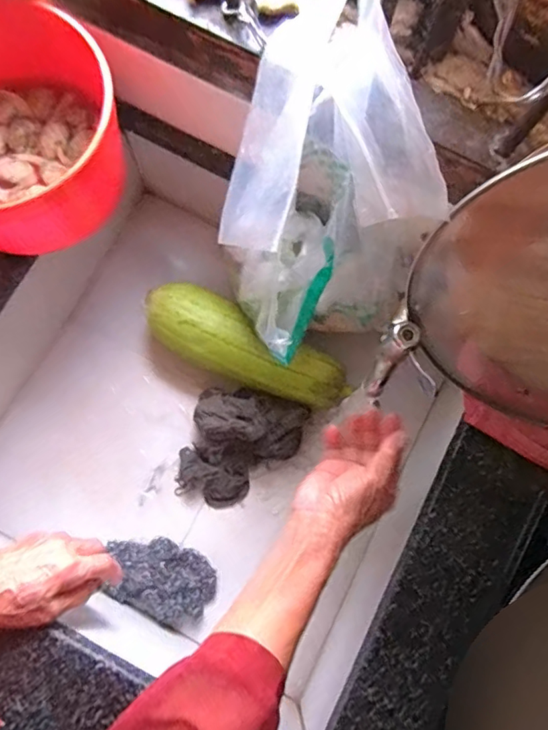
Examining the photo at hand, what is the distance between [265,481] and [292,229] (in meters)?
0.309

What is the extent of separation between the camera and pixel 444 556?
0.464 metres

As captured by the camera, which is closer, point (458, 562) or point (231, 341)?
point (458, 562)

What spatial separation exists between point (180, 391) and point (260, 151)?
413mm

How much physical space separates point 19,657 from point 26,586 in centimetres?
6.6

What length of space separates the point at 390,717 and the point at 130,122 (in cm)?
61.0

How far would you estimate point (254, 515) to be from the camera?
635 millimetres

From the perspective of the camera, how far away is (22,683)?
432mm

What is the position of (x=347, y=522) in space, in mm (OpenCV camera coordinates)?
(59, 128, 422)

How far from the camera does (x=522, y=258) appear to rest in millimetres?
379

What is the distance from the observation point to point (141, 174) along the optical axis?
694mm

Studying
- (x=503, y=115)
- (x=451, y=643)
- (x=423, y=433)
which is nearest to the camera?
(x=503, y=115)

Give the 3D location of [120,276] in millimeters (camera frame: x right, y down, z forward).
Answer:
(-211, -121, 716)

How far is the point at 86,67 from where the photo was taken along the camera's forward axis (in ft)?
1.710

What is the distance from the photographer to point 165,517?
2.085ft

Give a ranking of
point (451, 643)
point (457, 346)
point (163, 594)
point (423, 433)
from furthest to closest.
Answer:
1. point (423, 433)
2. point (163, 594)
3. point (457, 346)
4. point (451, 643)

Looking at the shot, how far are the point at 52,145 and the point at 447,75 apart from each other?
1.210ft

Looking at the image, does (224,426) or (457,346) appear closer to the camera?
(457,346)

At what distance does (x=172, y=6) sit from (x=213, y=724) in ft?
1.747

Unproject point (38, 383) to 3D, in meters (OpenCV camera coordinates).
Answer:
(-0.304, 0.024, 0.674)

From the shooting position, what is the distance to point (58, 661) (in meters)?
0.436

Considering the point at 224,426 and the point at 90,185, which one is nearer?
the point at 90,185

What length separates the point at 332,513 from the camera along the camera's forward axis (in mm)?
428
